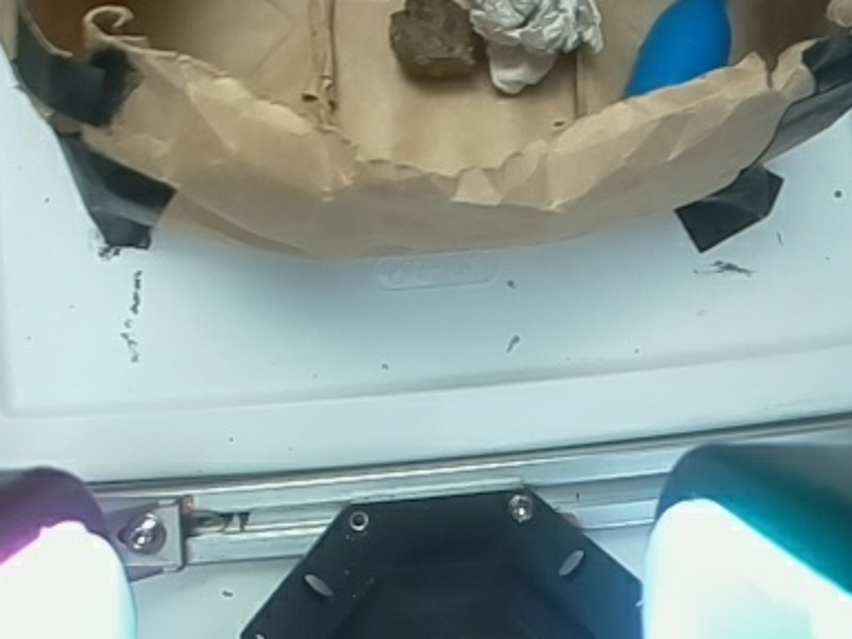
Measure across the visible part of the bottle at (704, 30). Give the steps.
True size ≈ 2.8 cm
Opposite edges: (666, 12), (731, 44)
Apparent size = √((731 − 666)² + (44 − 12)²) = 72 px
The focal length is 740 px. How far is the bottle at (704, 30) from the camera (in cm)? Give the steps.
Distance = focal length × true size / apparent size = 740 × 2.8 / 72 = 28.8 cm
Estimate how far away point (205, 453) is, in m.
0.288
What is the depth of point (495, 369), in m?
0.288
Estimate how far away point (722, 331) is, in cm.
28.8
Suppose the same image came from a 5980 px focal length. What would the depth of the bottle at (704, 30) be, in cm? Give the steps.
Distance = focal length × true size / apparent size = 5980 × 2.8 / 72 = 232.6 cm
